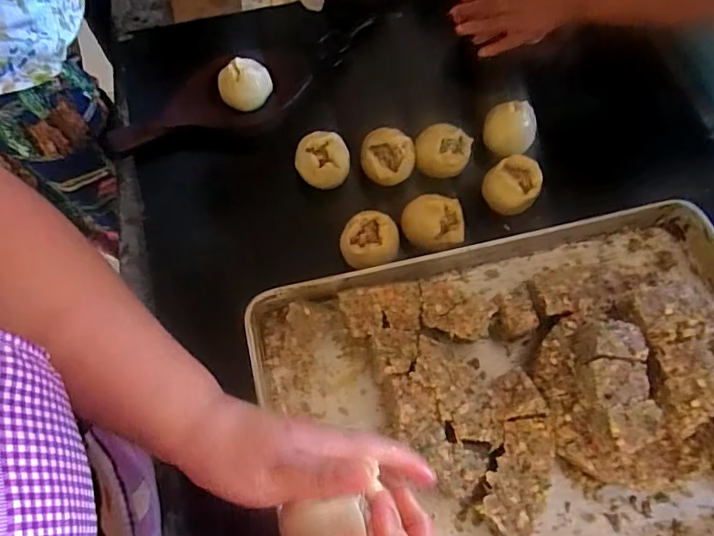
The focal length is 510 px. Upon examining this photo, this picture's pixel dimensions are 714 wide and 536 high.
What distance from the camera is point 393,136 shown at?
0.700m

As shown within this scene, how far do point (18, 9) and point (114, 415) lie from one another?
55.9 centimetres

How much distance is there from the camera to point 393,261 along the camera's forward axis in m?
0.652

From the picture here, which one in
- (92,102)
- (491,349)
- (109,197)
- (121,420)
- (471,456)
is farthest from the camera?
(109,197)

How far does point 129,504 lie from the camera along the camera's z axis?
37.4 cm

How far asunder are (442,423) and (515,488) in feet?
0.323

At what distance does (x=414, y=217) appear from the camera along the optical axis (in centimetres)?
66.1

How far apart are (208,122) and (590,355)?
590 mm

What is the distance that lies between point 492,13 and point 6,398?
751mm

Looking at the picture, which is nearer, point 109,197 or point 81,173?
point 81,173

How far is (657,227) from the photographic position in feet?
2.342

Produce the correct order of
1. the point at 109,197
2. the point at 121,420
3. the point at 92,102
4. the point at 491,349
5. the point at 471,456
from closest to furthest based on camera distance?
the point at 121,420, the point at 471,456, the point at 491,349, the point at 92,102, the point at 109,197

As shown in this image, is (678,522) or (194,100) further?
(194,100)

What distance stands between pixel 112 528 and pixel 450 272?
47.6 cm

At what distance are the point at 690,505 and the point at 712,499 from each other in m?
0.026

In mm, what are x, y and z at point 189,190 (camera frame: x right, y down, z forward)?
(-254, -118, 773)

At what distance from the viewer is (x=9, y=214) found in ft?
0.983

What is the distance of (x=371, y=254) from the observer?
2.115ft

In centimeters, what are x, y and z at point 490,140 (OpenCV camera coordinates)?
(18.8, -18.1, 73.4)

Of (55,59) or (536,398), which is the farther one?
(55,59)

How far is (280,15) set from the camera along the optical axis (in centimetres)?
86.3

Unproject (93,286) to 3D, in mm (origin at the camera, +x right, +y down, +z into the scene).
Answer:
(-165, 12, 317)

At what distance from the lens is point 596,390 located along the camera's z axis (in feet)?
1.734
